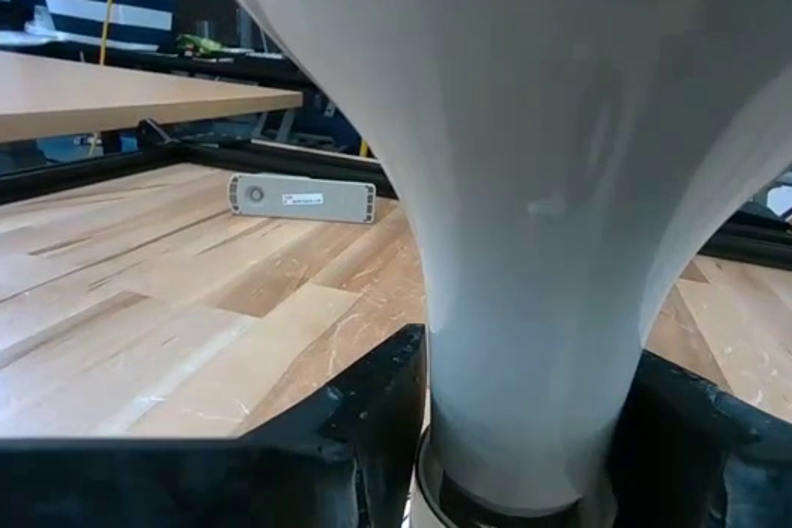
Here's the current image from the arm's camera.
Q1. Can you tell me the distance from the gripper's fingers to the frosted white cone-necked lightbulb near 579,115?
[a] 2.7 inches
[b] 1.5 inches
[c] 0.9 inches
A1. [a]

